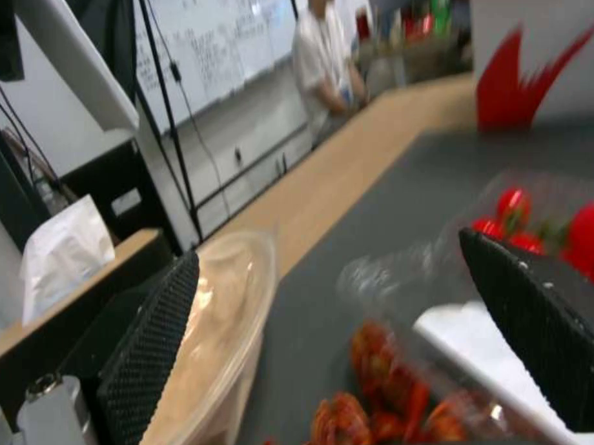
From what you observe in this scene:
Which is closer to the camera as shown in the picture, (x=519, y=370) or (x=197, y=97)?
(x=519, y=370)

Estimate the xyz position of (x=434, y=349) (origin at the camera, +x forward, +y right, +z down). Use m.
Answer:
(0.192, 0.085, 0.059)

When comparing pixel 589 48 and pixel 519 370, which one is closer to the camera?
pixel 519 370

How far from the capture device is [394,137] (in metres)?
0.573

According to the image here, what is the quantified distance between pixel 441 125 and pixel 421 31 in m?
0.969

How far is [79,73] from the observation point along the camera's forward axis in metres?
0.931

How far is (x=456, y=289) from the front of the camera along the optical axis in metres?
0.247

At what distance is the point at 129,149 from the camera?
2170 millimetres

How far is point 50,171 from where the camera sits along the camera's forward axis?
73.80 inches

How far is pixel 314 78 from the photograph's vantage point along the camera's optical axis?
1.756 m

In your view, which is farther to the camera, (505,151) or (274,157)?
(274,157)

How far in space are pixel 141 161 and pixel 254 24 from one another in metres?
1.177

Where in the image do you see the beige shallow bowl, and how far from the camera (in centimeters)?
(223, 322), 27.9 centimeters

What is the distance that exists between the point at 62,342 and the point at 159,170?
2.153m

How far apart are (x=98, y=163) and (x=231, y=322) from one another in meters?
2.215

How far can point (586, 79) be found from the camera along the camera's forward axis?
1.214ft

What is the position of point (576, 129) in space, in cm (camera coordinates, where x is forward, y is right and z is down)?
(36.5, 33.2, -8.3)

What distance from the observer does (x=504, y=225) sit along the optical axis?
0.272 meters
